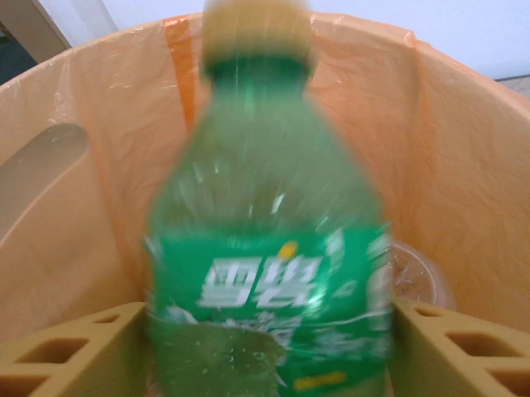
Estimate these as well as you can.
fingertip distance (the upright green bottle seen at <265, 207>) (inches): 1.4
